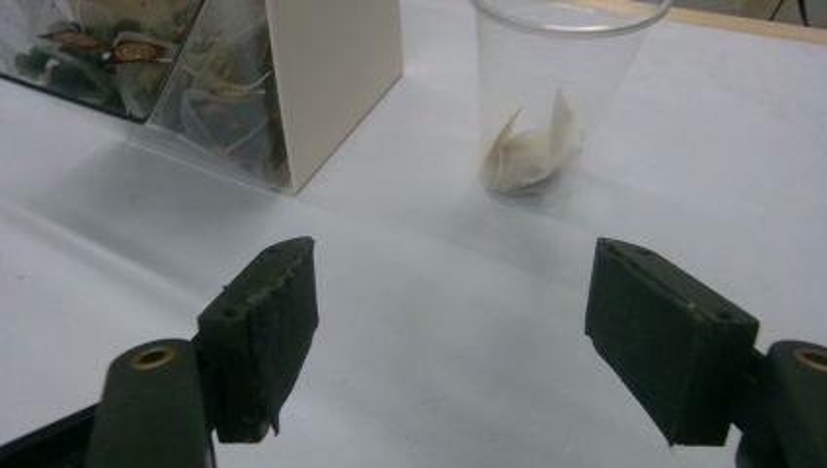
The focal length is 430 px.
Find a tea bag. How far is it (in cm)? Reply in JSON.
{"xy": [527, 156], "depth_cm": 18.8}
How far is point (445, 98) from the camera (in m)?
0.270
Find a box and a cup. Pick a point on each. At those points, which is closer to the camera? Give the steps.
Box: at (244, 80), depth ≈ 18.1 cm
Cup: at (558, 45), depth ≈ 13.6 cm
Compare the depths: 13.6 < 18.1
Closer: cup
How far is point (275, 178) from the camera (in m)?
0.216
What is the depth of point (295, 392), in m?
0.162
